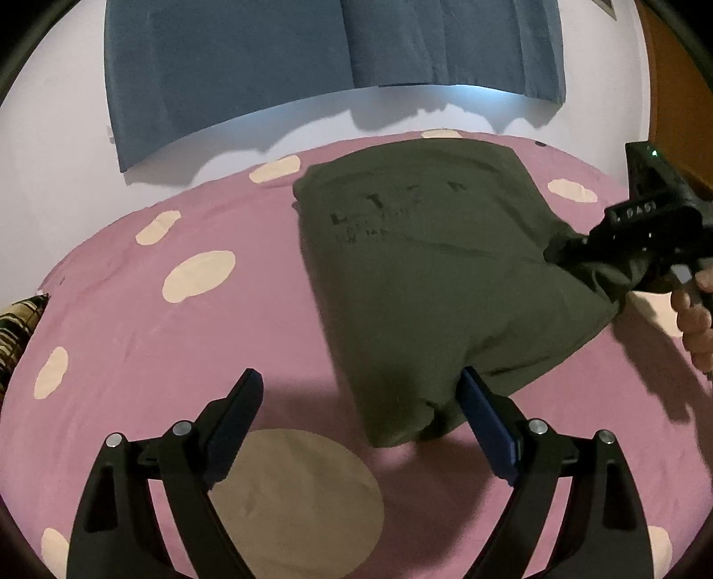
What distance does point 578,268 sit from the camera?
15.7 cm

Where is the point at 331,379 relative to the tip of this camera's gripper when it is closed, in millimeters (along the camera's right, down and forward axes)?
(-17, 18, 42)

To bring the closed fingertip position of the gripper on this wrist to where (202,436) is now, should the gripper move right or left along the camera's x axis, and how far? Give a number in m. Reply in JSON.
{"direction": "left", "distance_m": 0.048}

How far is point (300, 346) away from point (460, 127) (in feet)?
2.999

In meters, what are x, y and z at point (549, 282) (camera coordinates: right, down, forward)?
(0.123, -0.010, 0.145)

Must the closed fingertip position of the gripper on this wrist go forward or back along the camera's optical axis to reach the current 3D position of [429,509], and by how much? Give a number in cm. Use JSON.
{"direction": "back", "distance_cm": 2.9}

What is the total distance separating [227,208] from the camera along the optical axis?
0.397m

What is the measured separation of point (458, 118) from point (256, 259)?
839 mm

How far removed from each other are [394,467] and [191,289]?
0.884ft

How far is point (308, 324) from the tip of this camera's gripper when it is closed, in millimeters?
89

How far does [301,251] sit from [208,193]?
34.7cm

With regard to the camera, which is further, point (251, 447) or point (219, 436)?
point (251, 447)

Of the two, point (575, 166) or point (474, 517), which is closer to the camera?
point (474, 517)

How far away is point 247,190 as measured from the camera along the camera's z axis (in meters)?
0.434

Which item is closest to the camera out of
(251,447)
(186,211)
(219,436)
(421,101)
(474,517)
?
(219,436)

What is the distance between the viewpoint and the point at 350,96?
24.73 inches

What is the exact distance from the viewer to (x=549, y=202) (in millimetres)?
324

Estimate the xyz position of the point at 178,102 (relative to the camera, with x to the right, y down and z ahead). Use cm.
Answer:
(-44.1, -48.2, 42.8)

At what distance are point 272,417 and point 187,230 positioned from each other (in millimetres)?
359

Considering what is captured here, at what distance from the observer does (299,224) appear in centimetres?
33.4

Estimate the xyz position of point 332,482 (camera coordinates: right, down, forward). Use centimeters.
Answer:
(-1.3, 9.5, 11.8)

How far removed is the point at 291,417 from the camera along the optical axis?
0.153 metres

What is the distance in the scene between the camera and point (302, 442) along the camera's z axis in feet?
0.456

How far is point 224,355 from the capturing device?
0.639 feet

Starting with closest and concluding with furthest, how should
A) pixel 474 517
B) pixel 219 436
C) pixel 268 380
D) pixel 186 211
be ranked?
pixel 219 436, pixel 474 517, pixel 268 380, pixel 186 211

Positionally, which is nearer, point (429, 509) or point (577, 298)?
point (429, 509)

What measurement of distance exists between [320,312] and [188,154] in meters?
0.747
